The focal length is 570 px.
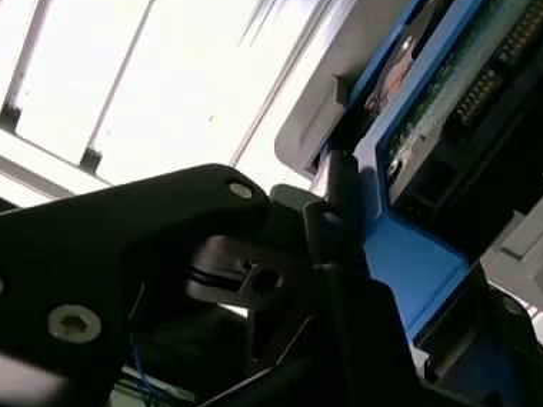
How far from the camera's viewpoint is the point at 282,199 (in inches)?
4.96

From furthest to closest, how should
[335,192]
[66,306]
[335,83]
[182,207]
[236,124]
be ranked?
[236,124] → [335,83] → [335,192] → [182,207] → [66,306]

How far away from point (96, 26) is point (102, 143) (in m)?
0.053

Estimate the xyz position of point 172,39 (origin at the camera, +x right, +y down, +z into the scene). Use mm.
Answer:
(-42, -70, 256)

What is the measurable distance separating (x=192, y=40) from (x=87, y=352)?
20.7cm

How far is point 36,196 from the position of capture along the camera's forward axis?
295 mm

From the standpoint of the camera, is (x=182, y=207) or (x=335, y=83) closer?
(x=182, y=207)

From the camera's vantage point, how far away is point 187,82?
0.862 feet

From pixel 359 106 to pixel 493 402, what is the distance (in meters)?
0.159

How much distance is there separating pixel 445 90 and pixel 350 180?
0.031m

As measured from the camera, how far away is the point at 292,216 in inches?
4.68

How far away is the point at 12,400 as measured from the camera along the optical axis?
6.7 centimetres

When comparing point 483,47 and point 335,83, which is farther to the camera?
point 335,83

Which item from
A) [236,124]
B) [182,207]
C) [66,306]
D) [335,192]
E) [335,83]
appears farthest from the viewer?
[236,124]

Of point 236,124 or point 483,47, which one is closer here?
point 483,47

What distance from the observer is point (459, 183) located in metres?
0.107

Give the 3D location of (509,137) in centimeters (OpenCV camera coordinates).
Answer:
(4.4, -1.2, 10.2)

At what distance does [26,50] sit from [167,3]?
6.8cm

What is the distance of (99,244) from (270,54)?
185 millimetres

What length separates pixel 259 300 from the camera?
0.108 m

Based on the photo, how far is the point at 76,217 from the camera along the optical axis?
0.290 ft

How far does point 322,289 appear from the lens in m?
0.091

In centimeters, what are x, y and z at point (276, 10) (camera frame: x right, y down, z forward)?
(0.3, -8.0, 24.5)
